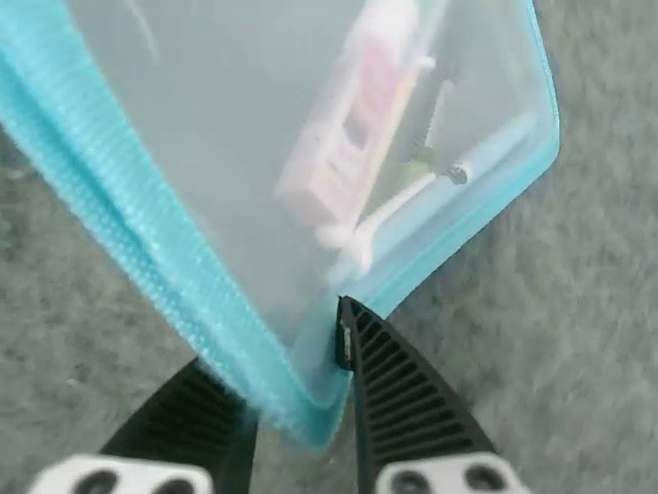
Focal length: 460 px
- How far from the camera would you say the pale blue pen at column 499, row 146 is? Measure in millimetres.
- 188 millimetres.
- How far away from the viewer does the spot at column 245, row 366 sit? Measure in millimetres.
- 97 millimetres.
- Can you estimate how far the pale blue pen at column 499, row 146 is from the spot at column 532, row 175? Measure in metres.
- 0.022 metres.
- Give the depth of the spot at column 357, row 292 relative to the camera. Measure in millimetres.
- 162 millimetres.
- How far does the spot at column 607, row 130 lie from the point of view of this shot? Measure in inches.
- 9.1 inches.
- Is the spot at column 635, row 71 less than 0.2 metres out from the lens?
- No.
